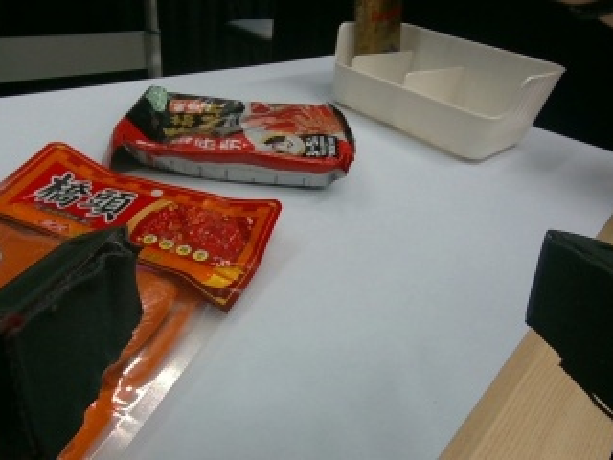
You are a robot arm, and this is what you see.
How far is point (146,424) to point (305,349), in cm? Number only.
8.1
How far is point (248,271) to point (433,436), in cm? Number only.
12.4
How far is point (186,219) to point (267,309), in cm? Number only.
8.4
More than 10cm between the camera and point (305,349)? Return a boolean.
true
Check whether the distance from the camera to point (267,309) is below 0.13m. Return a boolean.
false
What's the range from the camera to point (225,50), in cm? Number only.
256.1
